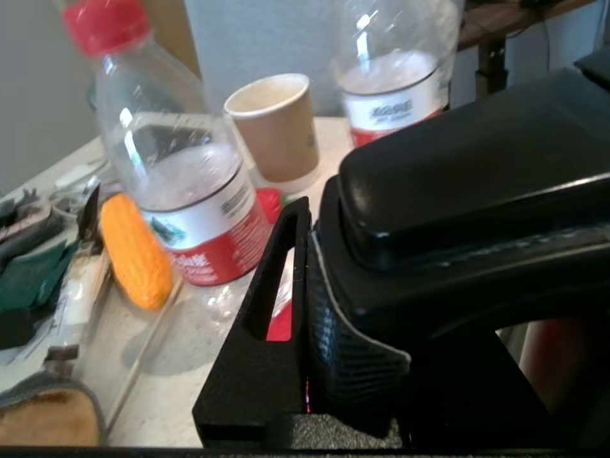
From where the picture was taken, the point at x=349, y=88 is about 26 cm away.
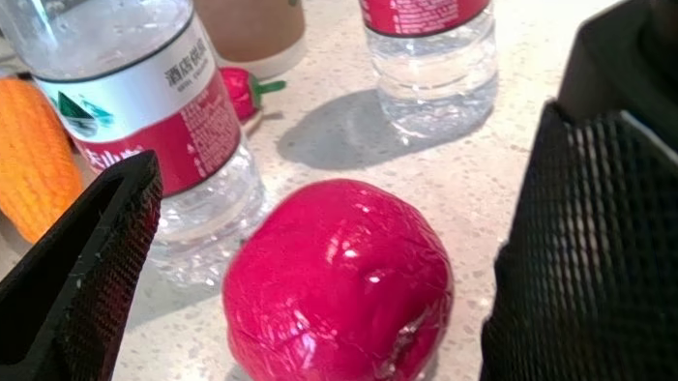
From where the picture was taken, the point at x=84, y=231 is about 10 cm away.
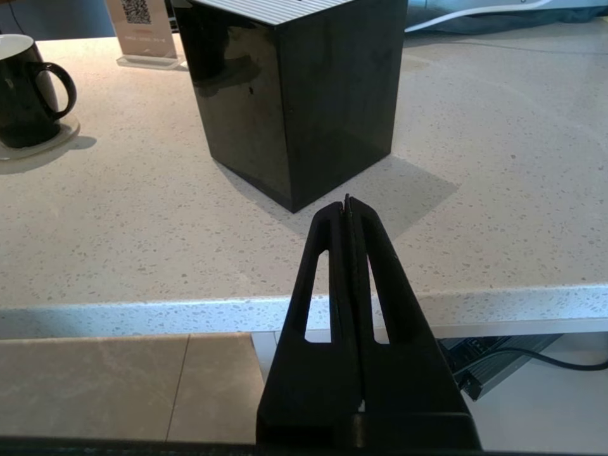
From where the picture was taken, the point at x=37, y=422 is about 109 cm away.
